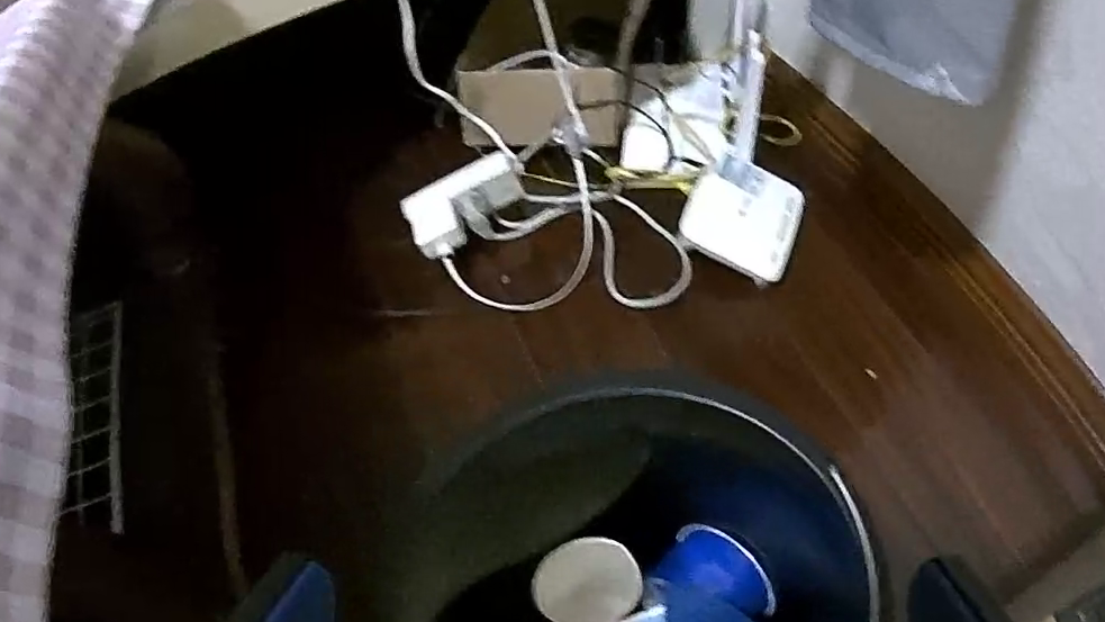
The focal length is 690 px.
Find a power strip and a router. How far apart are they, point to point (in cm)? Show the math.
Power strip: at (460, 200), depth ~ 72.7 cm
Router: at (743, 216), depth ~ 71.4 cm
Offset in the image plane ~ 30.7 cm
Depth offset = 72.7 - 71.4 = 1.3 cm
Distance = sqrt(offset in the image plane**2 + depth offset**2) = sqrt(30.7**2 + 1.3**2) = 30.7 cm
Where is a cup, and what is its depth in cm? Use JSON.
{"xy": [710, 576], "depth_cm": 43.8}
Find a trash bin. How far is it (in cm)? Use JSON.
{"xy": [642, 620], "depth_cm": 42.5}
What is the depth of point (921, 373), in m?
0.65
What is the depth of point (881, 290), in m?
0.71
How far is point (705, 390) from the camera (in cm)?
35.9
